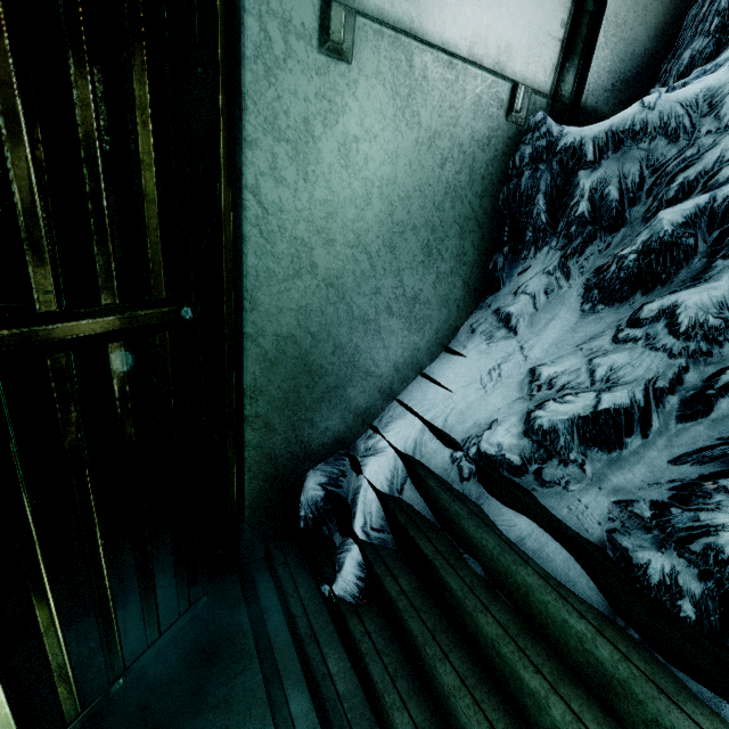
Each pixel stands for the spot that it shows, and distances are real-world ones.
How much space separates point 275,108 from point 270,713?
7.68ft

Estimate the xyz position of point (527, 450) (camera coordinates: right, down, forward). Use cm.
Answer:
(66, 35, 147)

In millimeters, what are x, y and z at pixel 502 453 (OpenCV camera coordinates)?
(574, 371, 1513)

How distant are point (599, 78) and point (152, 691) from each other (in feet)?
12.0

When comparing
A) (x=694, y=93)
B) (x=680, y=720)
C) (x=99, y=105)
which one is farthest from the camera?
(x=694, y=93)

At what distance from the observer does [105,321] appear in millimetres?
1062

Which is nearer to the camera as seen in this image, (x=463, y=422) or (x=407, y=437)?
(x=463, y=422)

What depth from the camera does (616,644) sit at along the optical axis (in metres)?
1.06

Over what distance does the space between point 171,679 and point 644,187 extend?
2865mm

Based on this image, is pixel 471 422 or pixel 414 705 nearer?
pixel 414 705

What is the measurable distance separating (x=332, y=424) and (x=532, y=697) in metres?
1.31

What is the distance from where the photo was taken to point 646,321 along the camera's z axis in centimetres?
128

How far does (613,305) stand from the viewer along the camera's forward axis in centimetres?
150

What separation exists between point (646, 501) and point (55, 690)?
2.02 meters

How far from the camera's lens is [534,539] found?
4.41 feet

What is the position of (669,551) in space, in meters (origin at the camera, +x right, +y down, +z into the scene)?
(0.87, 0.53, 1.04)

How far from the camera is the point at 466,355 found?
6.66 ft

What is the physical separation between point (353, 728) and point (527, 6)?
120 inches

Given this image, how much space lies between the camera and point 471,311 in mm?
2182

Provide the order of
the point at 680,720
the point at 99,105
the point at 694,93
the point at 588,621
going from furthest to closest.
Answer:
1. the point at 694,93
2. the point at 99,105
3. the point at 588,621
4. the point at 680,720

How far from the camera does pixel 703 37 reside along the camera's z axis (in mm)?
1951

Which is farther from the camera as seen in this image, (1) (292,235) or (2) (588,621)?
(1) (292,235)

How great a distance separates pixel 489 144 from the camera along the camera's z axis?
6.00ft
